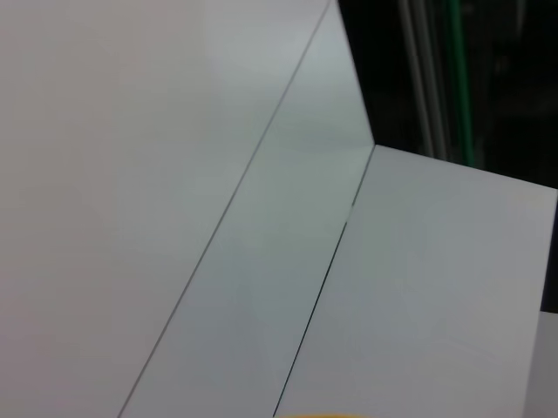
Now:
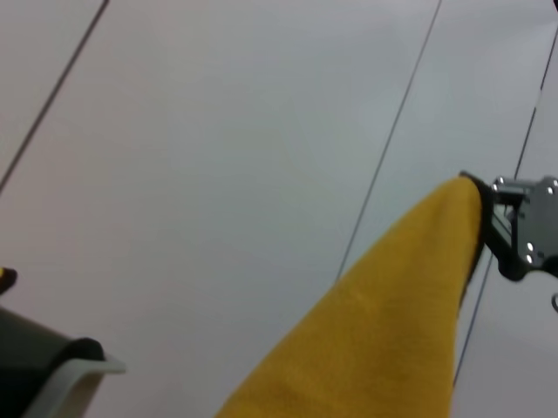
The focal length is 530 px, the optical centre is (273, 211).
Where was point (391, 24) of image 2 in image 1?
[221, 140]
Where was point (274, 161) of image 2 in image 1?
[63, 279]
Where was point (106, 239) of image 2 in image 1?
out of view
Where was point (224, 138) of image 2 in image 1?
out of view
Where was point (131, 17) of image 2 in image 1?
out of view
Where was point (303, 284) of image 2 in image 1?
out of view
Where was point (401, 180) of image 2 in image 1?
[211, 297]
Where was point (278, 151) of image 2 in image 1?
[71, 268]
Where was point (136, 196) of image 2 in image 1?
out of view
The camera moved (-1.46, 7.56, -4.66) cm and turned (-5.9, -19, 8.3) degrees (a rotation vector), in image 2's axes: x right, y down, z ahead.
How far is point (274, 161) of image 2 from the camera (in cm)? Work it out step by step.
In image 1: (63, 279)
Lens distortion: small
With the camera's turn undone = (63, 279) rotated by (5.9, 19, -8.3) degrees = (256, 236)
Disparity in y = 236 - 161 = 75 px
Pixels from centre = 236 - 211 = 25 px
Depth = (focal length * move down - pixels from centre * move ahead) / disparity = (530 * 7.56 - 25 * (-4.66)) / 75 = (4006.8 - (-116.5)) / 75 = 4123.3 / 75 = 55.0 cm
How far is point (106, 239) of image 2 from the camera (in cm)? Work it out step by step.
In image 1: out of view, so can't triangulate
Estimated depth ~ 43.4 cm
